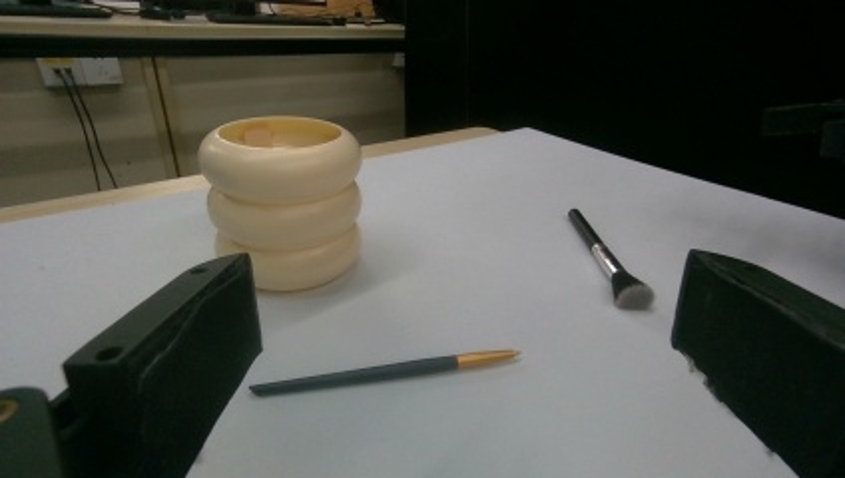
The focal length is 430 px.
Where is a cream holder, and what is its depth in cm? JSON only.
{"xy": [280, 162], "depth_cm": 24.8}
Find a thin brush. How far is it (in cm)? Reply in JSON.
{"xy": [632, 291], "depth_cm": 30.0}
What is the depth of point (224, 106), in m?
1.455
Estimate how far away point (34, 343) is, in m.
0.239
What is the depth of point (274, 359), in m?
0.241
